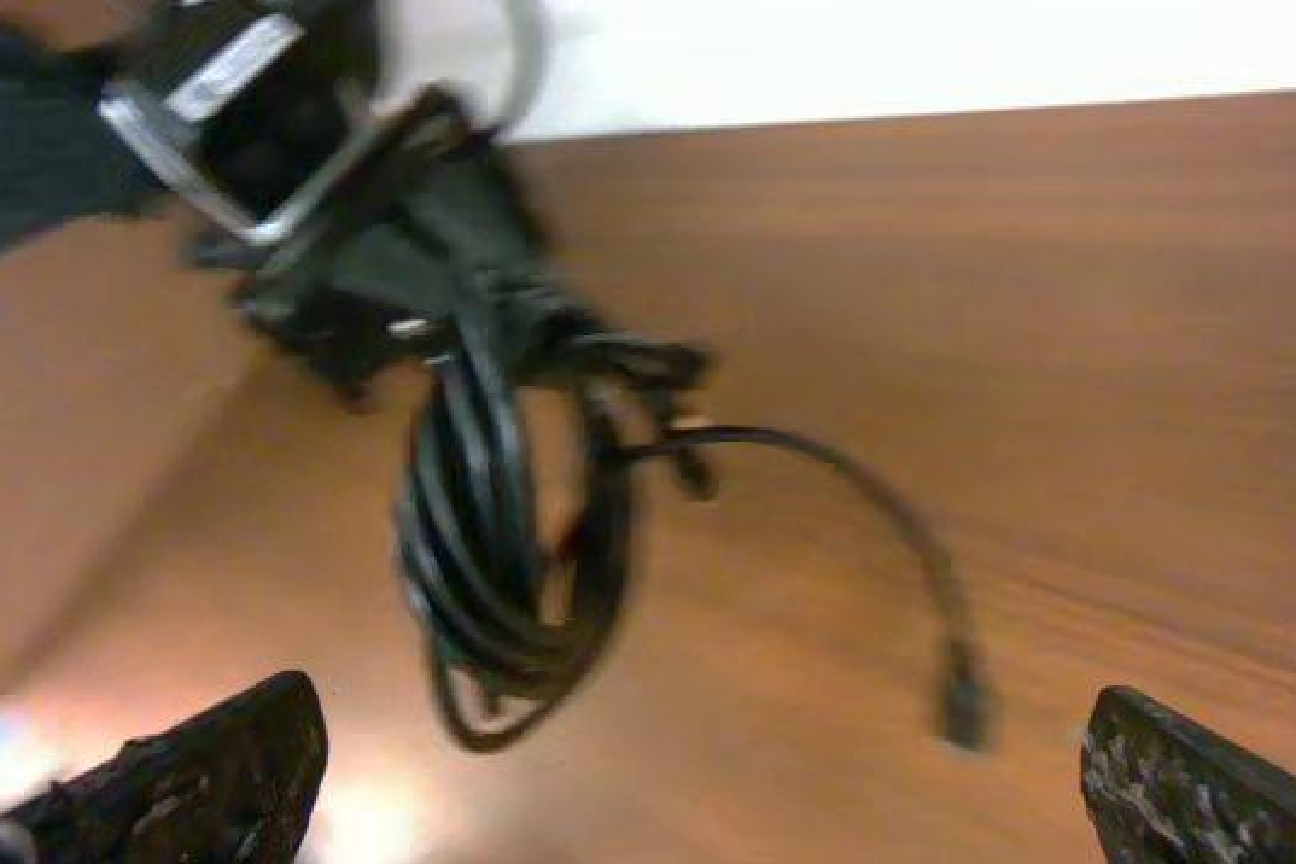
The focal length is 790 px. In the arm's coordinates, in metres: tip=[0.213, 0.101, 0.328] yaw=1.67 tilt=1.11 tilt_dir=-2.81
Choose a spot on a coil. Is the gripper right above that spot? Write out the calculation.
Coil: at (500, 522)
Going straight down, the gripper lands: below the picture
Gap right in the picture ≈ -0.062 m
Gap up in the picture ≈ 0.055 m
Picture right, in the arm's axes = (cos(yaw), sin(yaw)) = (cos(1.67), sin(1.67)) = (-0.099, 0.995)
Picture up, in the arm's axes = (-sin(yaw), cos(yaw)) = (-0.995, -0.099)
Move = gap right · picture right + gap up · picture up = -0.062 · (-0.099, 0.995) + 0.055 · (-0.995, -0.099) = (-0.049, -0.067) m
New position = tip + move = (0.213, 0.101) + (-0.049, -0.067) = (0.164, 0.034) m
Distance to move = √((-0.049)² + (-0.067)²) = 0.083 m
Lined up (within 0.02 m)? 0.083 ≥ 0.02, so no
